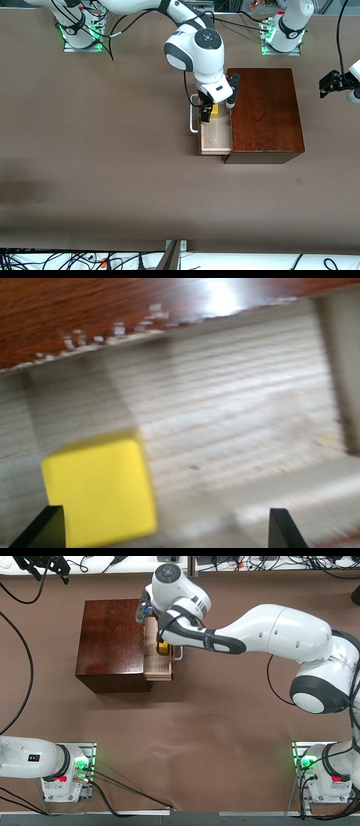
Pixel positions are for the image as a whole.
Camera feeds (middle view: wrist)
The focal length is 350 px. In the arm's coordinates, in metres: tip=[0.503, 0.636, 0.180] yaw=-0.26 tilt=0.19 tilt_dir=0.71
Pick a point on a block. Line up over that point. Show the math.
Block: pixel (99, 489)
Going straight down, the gripper lands at: (165, 485)
Offset right in the picture ≈ -0.033 m
Offset up in the picture ≈ 0.014 m
Picture right, in the arm's axes = (cos(yaw), sin(yaw)) = (cos(-0.26), sin(-0.26)) = (0.966, -0.257)
Picture up, in the arm's axes = (-sin(yaw), cos(yaw)) = (0.257, 0.966)
Move = offset right × picture right + offset up × picture up = -0.033 × (0.966, -0.257) + 0.014 × (0.257, 0.966) = (-0.028, 0.022) m
New position = tip + move = (0.503, 0.636) + (-0.028, 0.022) = (0.475, 0.658) m
Length of the move = √((-0.028)² + 0.022²) = 0.036 m
Lined up before moving (within 0.02 m)? 0.036 ≥ 0.02, so no
